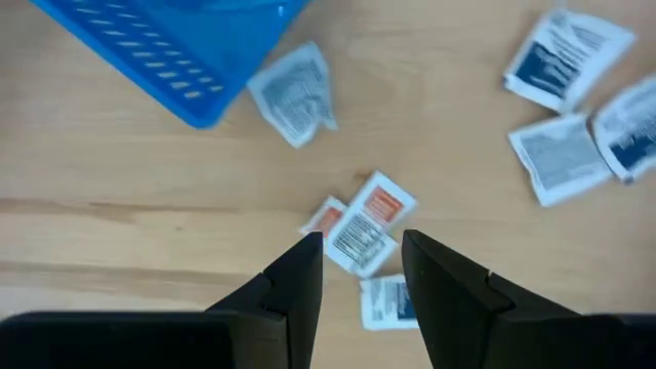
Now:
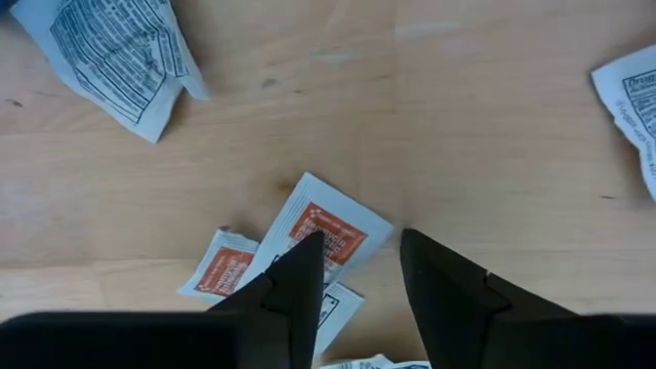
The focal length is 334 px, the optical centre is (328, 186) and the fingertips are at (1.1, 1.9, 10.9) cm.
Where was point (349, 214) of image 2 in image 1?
[396, 194]
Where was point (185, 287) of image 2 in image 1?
[303, 228]
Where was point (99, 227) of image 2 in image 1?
[257, 189]
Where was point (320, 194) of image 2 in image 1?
[383, 182]
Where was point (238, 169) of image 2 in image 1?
[340, 165]
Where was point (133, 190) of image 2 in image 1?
[282, 171]
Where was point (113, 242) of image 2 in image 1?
[262, 198]
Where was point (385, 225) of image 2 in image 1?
[413, 201]
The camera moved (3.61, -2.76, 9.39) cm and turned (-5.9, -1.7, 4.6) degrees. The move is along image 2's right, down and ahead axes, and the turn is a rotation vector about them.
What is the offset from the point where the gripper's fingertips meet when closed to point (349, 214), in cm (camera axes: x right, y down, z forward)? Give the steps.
Same point in image 1: (396, 194)
Lens distortion: small
Without the rotation = (396, 194) rotated by (5.9, 1.7, -4.6) degrees = (406, 154)
Shift in y = 154 - 214 = -60 px
Pixels from centre = 154 - 186 = -32 px
Depth = (focal length * move down - pixels from centre * move ahead) / shift = (334 * (-2.76) - (-32) * 9.39) / (-60) = (-921.84 - (-300.48)) / (-60) = -621.36 / (-60) = 10.4 cm
Right of the camera = (x - centre x) * depth / focal length = (349 - 328) * 10.4 / 334 = 0.7 cm
Down from the camera = (y - centre y) * depth / focal length = (214 - 186) * 10.4 / 334 = 0.9 cm
From the fingertips = (right, down, depth) - fingertips = (0.7, 0.9, 10.4) - (1.1, 1.9, 10.9) = (-0.4, -1.0, -0.5) cm
Would the fingertips close on that exact spot? maybe
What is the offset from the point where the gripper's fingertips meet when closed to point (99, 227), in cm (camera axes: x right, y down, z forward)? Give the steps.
Same point in image 1: (257, 189)
Lens distortion: small
Without the rotation = (257, 189) rotated by (5.9, 1.7, -4.6) degrees = (266, 160)
Shift in x = 266 - 99 = 167 px
Pixels from centre = 266 - 328 = -62 px
Depth = (focal length * move right - pixels from centre * move ahead) / shift = (334 * 3.61 - (-62) * 9.39) / 167 = (1205.74 - (-582.18)) / 167 = 1787.92 / 167 = 10.7 cm
Right of the camera = (x - centre x) * depth / focal length = (99 - 328) * 10.7 / 334 = -7.3 cm
Down from the camera = (y - centre y) * depth / focal length = (227 - 186) * 10.7 / 334 = 1.3 cm
From the fingertips = (right, down, depth) - fingertips = (-7.3, 1.3, 10.7) - (1.1, 1.9, 10.9) = (-8.4, -0.6, -0.2) cm
Would the fingertips close on that exact spot? no
